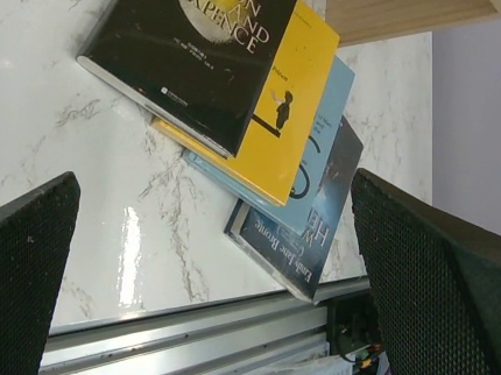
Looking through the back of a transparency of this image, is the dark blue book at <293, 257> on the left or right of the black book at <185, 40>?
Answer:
Left.
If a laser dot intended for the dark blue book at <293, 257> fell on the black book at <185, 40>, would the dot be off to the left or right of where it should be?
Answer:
Left.
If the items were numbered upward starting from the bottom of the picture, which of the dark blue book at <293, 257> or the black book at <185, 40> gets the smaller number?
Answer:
The dark blue book.
